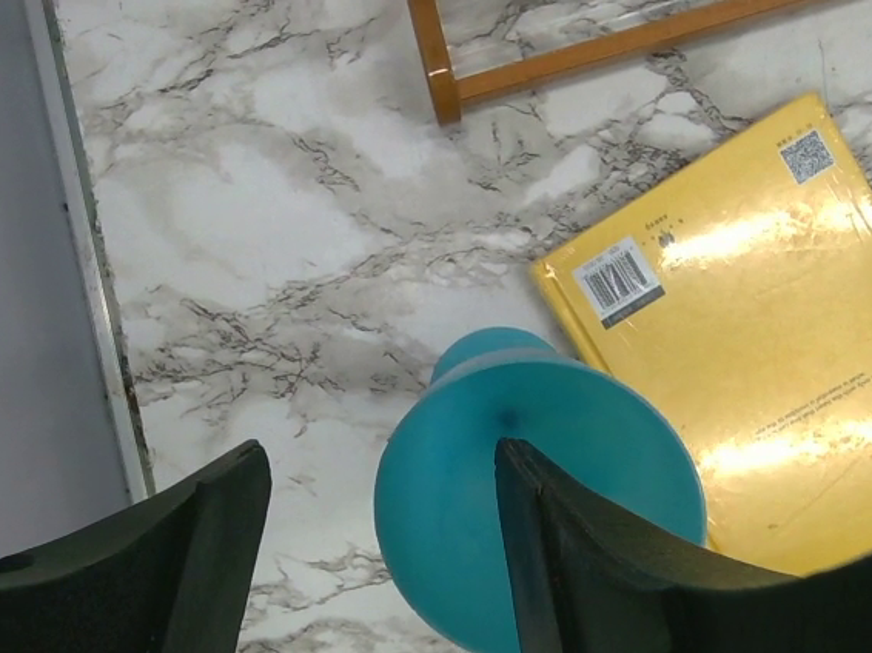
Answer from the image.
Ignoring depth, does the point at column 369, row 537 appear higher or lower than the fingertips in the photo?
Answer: Lower.
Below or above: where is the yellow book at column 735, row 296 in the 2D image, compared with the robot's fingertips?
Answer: Above.
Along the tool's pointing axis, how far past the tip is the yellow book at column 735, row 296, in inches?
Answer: About 5.0 in.
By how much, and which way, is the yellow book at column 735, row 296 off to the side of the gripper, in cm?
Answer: Right 16.1 cm.
